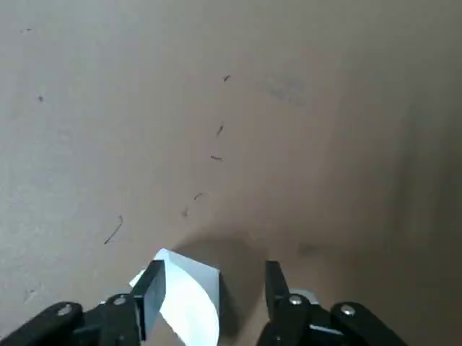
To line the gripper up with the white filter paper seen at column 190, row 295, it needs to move 1.5 cm left.
